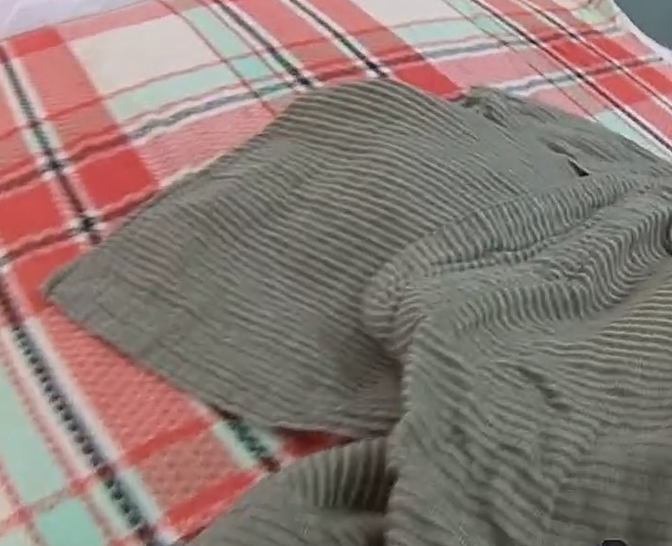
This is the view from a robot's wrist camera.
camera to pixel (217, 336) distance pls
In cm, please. 26.3 cm from the camera.
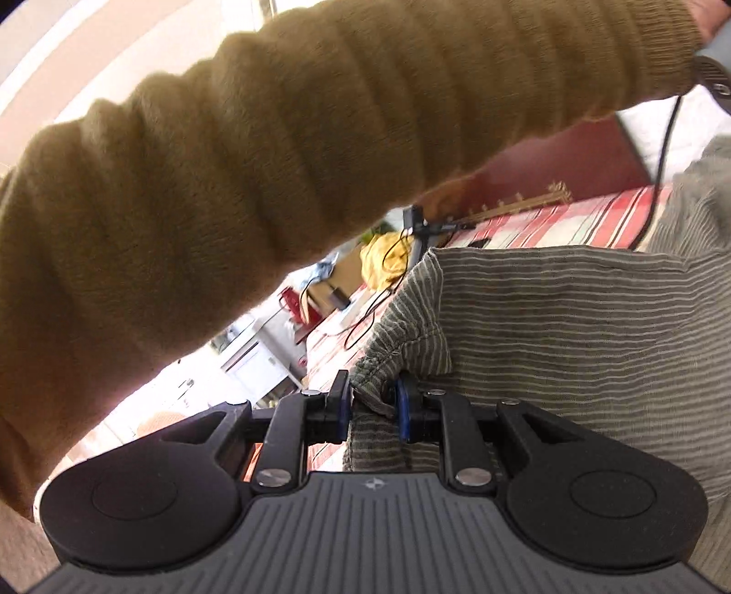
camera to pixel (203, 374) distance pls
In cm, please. 251.3 cm from the camera.
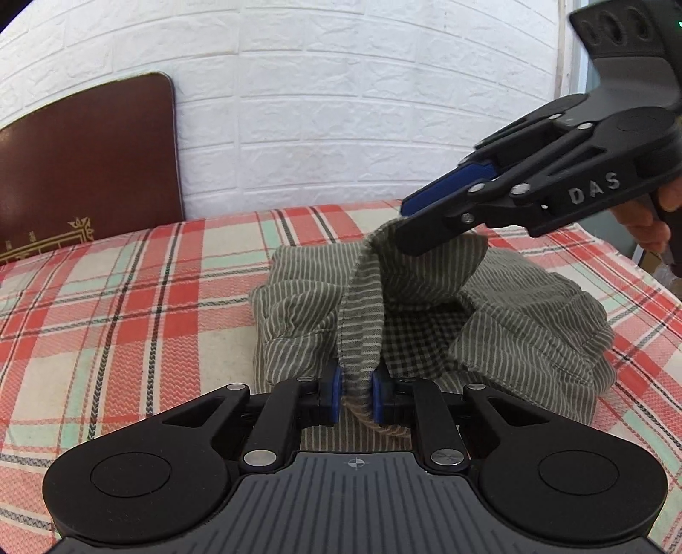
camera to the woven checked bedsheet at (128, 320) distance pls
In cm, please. 25.4 cm from the camera.
